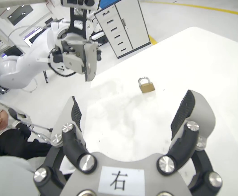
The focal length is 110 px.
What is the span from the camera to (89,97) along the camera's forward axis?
52.4cm

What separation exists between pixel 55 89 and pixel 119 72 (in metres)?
2.870

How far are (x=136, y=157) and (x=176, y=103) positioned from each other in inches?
6.58

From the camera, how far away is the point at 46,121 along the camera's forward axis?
205.0cm

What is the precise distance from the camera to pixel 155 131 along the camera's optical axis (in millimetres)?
263

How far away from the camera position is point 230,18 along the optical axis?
4.601 ft

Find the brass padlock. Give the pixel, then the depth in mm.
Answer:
(147,85), 338 mm

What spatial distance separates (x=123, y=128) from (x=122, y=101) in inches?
4.09

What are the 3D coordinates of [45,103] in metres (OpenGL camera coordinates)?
(-1.777, -0.149, -2.625)

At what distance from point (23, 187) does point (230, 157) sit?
1.756 feet

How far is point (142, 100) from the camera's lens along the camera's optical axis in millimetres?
346

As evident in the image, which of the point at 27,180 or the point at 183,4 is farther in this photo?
the point at 183,4

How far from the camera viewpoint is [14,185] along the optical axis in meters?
0.290

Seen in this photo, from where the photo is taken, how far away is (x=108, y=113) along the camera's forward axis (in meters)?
0.389

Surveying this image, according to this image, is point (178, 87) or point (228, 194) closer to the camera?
point (228, 194)

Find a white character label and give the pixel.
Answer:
(121, 182)

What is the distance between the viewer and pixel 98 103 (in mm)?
459

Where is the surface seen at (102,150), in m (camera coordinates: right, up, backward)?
(-0.043, -0.147, -0.307)

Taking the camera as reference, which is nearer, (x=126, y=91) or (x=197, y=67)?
(x=197, y=67)
